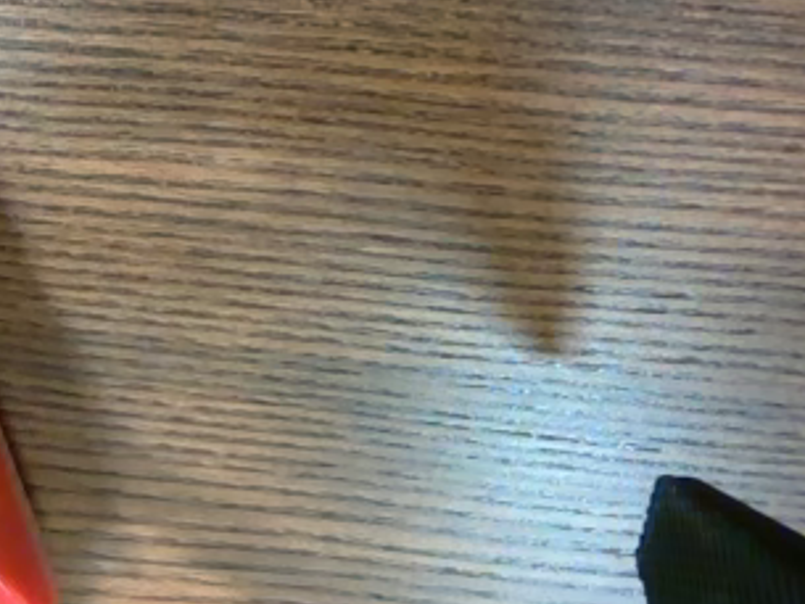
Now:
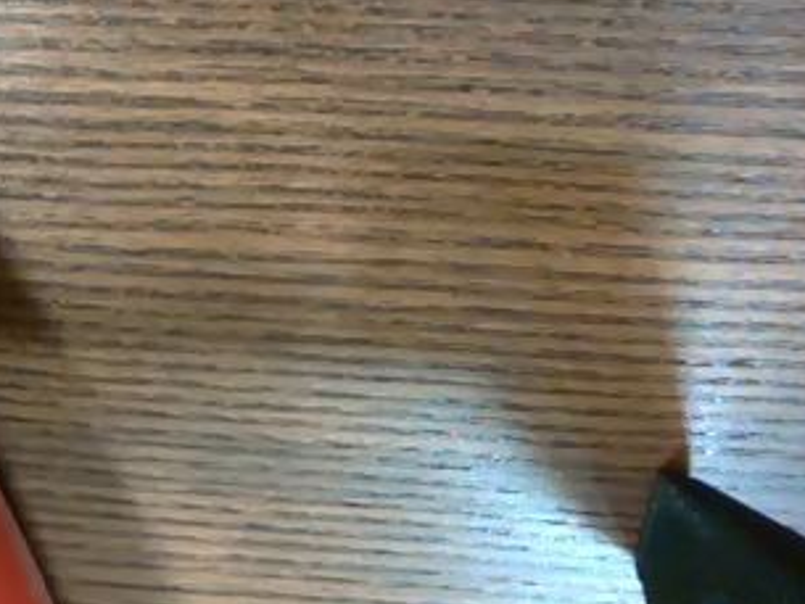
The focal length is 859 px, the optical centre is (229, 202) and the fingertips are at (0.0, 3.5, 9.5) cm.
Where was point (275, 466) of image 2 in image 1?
[197, 366]
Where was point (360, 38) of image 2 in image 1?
[266, 4]
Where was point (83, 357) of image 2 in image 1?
[37, 265]
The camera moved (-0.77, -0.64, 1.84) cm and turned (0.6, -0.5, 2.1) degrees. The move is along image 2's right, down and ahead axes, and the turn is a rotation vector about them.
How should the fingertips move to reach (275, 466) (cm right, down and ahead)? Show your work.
Same point in image 1: (197, 366)
Lens distortion: small
Corrected for the turn = (197, 366) rotated by (-0.6, 0.5, -2.1) degrees = (211, 376)
Parallax in y = 376 - 466 = -90 px
Pixels from centre = 376 - 202 = 174 px
Depth = (focal length × move down - pixels from centre × move ahead) / parallax = (859 × (-0.64) - 174 × 1.84) / (-90) = (-549.76 - 320.16) / (-90) = -869.92 / (-90) = 9.7 cm
Right of the camera = (x - centre x) × depth / focal length = (275 - 229) × 9.7 / 859 = 0.5 cm
Down from the camera = (y - centre y) × depth / focal length = (466 - 202) × 9.7 / 859 = 3.0 cm
From the fingertips = (right, down, depth) - fingertips = (0.5, 3.0, 9.7) - (0.0, 3.5, 9.5) = (0.5, -0.5, 0.2) cm
Between the fingers? yes
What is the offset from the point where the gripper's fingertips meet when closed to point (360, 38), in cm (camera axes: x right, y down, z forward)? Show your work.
Same point in image 1: (266, 4)
Lens distortion: small
Corrected for the turn = (266, 4) rotated by (-0.6, 0.5, -2.1) degrees = (266, 12)
Parallax in x = 266 - 360 = -94 px
Pixels from centre = 266 - 229 = 37 px
Depth = (focal length × move right - pixels from centre × move ahead) / parallax = (859 × (-0.77) - 37 × 1.84) / (-94) = (-661.43 - 68.08) / (-94) = -729.51 / (-94) = 7.8 cm
Right of the camera = (x - centre x) × depth / focal length = (360 - 229) × 7.8 / 859 = 1.2 cm
Down from the camera = (y - centre y) × depth / focal length = (38 - 202) × 7.8 / 859 = -1.5 cm
From the fingertips = (right, down, depth) - fingertips = (1.2, -1.5, 7.8) - (0.0, 3.5, 9.5) = (1.2, -5.0, -1.7) cm
Between the fingers? no
